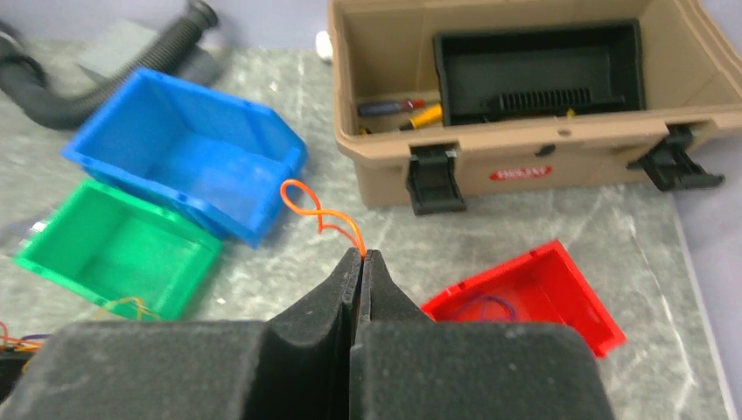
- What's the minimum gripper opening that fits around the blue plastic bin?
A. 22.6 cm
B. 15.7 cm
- B
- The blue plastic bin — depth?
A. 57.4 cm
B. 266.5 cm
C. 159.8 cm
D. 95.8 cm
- A
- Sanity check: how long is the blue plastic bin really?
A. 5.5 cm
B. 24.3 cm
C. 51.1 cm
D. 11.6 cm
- B
